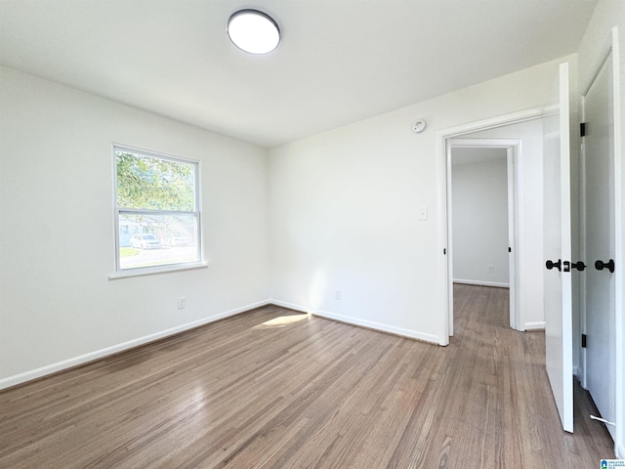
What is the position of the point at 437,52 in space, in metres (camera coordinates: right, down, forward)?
(0.90, -1.32, 1.84)

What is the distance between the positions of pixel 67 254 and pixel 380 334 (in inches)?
123

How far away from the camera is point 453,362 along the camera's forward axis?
87.7 inches

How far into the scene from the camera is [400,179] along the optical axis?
2.74 m

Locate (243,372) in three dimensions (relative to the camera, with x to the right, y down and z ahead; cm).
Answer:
(-58, 116, 214)

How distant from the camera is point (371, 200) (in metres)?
2.96

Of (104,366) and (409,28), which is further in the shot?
(104,366)

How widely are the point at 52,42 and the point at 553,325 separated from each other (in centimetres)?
385

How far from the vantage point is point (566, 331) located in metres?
1.40

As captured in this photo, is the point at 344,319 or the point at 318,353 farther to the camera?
the point at 344,319

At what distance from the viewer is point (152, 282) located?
2.78 metres

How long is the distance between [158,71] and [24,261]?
1.86 metres

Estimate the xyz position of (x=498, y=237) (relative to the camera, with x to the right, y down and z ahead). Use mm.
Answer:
(3719, 68, 5078)

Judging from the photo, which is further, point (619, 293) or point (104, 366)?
point (104, 366)

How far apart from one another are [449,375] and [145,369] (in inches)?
101

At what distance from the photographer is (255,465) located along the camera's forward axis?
4.22 feet

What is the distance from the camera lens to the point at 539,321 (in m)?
2.90

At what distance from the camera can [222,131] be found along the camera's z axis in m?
3.31

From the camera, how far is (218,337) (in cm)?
286

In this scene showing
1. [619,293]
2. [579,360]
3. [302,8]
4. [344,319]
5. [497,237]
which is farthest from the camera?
[497,237]

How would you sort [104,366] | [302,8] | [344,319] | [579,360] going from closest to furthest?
[302,8]
[579,360]
[104,366]
[344,319]

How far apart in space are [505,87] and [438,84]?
0.53 m

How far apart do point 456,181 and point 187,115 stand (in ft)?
17.3
